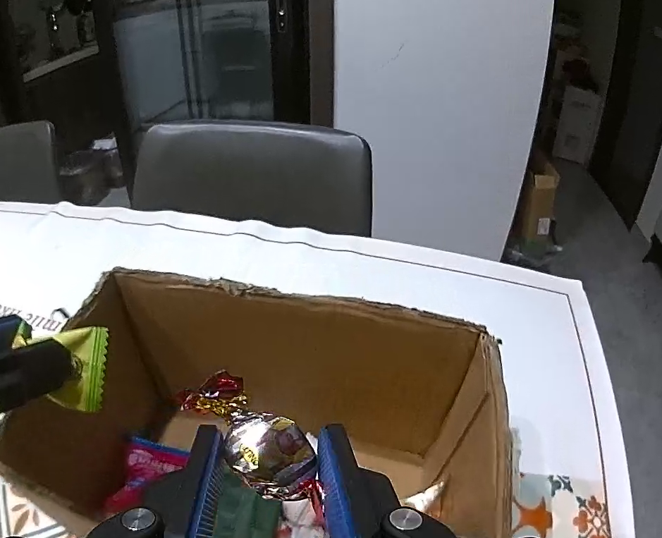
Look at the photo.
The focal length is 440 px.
Of the open cardboard box at (298, 342) and the silver foil-wrapped candy at (269, 452), the one nearer the lens is the silver foil-wrapped candy.
Of the pink snack at (149, 458) and the surface at (72, 70), the one nearer the lens is the pink snack at (149, 458).
Of the surface at (479, 163) and the surface at (601, 462), the one nearer the lens is the surface at (601, 462).
Of the surface at (421, 152) and the surface at (79, 78), the one nearer the lens is the surface at (421, 152).
Of the surface at (113, 242) and the surface at (529, 213), the one nearer the lens is the surface at (113, 242).
